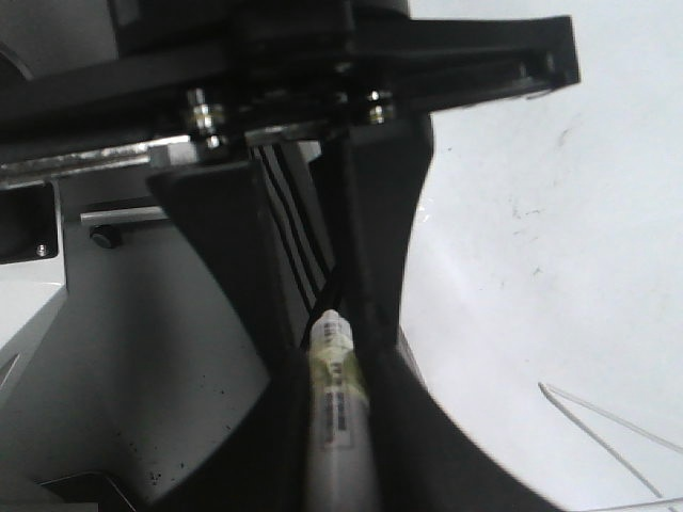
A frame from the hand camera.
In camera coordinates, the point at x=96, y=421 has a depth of 105.9 cm.
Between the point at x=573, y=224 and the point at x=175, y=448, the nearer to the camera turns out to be the point at x=573, y=224.
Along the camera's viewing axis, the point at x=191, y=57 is 10.0 cm out.
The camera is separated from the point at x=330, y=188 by 12.7 cm.
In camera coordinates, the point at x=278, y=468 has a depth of 7.0 cm.
